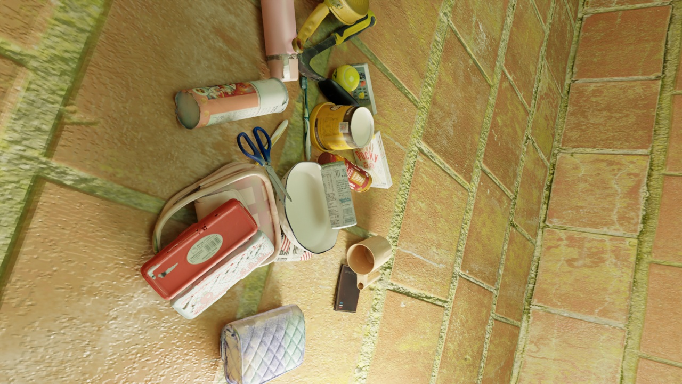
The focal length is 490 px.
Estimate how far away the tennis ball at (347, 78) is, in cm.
116.1
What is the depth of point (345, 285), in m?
1.280
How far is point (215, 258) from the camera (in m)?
0.820
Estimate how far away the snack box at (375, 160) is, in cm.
125.6
